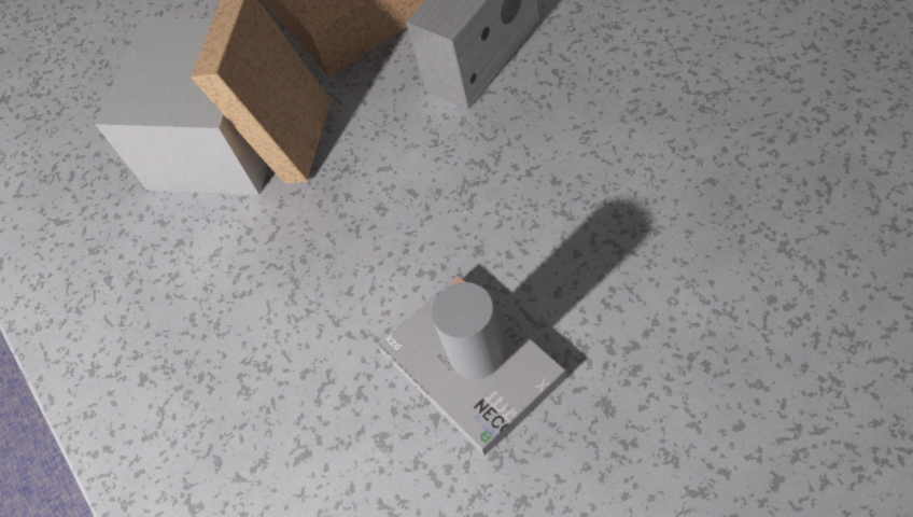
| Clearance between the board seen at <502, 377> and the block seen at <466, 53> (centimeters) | 11 |
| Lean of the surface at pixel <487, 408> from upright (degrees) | 90 |
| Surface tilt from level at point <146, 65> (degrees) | 0 |
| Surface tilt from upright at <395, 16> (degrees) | 0 |
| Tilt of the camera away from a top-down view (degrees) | 32 |
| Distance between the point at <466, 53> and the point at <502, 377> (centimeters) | 17 |
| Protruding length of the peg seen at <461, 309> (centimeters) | 4 |
